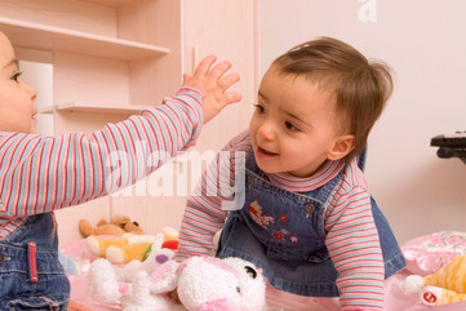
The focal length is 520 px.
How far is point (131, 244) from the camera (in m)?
1.562
